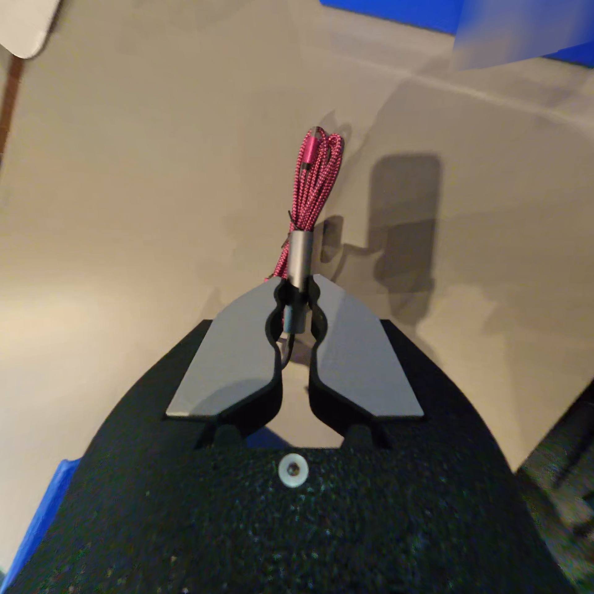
Quick check: how far is the beige table located at (128,192) from the slim grey hub located at (299,257)? Use a full sentence.
Answer:
The beige table located at (128,192) and the slim grey hub located at (299,257) sit about 22.4cm from each other.
Quick check: how far is pixel (90,428) from pixel (230,193)? Tell me briefly.
Answer:
Pixel (90,428) and pixel (230,193) sit about 31.1cm from each other.
Quick check: how far is pixel (533,307) from pixel (337,84)? Tell me briefly.
Answer:
Pixel (533,307) and pixel (337,84) sit about 22.3cm from each other.
Quick check: how far is pixel (273,571) from pixel (133,85)? Tell me briefly.
Answer:
Pixel (273,571) and pixel (133,85) sit about 34.4cm from each other.
what depth is pixel (273,571) at
Tell me briefly.
Answer:
From the viewpoint of this photo, pixel (273,571) is 3.8cm away.
Distance of the beige table located at (128,192) from the lens? Use a full sentence.
Answer:
As far as I can tell, the beige table located at (128,192) is 24.6cm from the camera.
How far back from the lens is the slim grey hub located at (299,257)? Use a full sentence.
Answer:
As far as I can tell, the slim grey hub located at (299,257) is 12.3cm from the camera.
Which is nearer to the camera, would you say: pixel (133,85) or pixel (337,84)? Use a full sentence.
Answer:
The nearer to the camera, of pixel (133,85) and pixel (337,84), is pixel (337,84).
